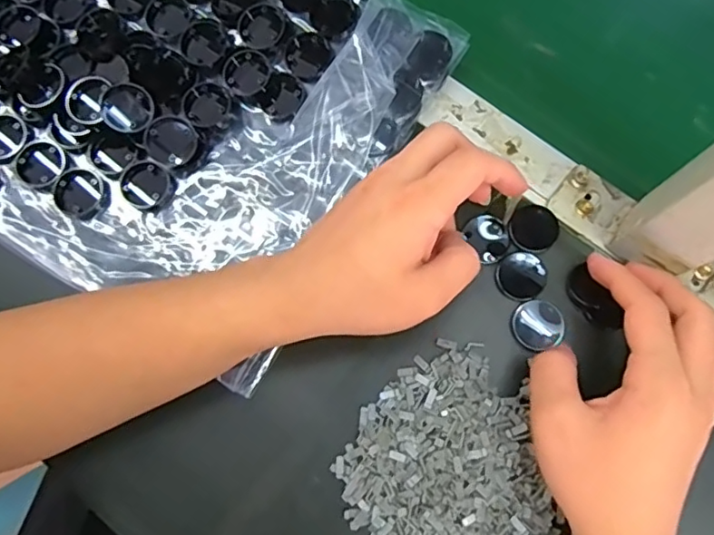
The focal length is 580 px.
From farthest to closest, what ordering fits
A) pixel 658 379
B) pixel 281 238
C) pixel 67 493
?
pixel 67 493
pixel 281 238
pixel 658 379

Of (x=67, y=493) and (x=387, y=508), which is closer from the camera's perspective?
(x=387, y=508)

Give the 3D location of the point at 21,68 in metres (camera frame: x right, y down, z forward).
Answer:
(-0.216, -0.129, 0.376)

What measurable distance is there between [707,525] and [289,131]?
0.339 m

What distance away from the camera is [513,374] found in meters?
0.345

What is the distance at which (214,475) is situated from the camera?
0.349 m

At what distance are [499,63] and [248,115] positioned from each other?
0.173 metres

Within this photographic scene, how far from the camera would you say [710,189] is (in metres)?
0.249

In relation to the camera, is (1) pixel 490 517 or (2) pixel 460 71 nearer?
(1) pixel 490 517

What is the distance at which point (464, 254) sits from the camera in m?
0.315

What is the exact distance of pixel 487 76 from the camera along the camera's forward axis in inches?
15.25

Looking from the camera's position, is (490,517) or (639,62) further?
(639,62)

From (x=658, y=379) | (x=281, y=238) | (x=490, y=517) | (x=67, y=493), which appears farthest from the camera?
(x=67, y=493)

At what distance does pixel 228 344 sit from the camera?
0.987 feet

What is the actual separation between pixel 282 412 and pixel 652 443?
20.2 cm

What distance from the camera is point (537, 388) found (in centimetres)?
30.0

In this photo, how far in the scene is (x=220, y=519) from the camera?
340 millimetres

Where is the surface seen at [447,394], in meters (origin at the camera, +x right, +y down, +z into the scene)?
(0.053, 0.074, 0.338)

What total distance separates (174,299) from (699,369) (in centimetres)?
26.9

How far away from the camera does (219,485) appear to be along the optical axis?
347mm

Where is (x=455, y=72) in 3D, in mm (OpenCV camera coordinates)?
(66, -130, 383)

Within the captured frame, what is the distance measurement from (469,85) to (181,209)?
8.04 inches

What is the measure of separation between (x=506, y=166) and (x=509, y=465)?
16.7 cm
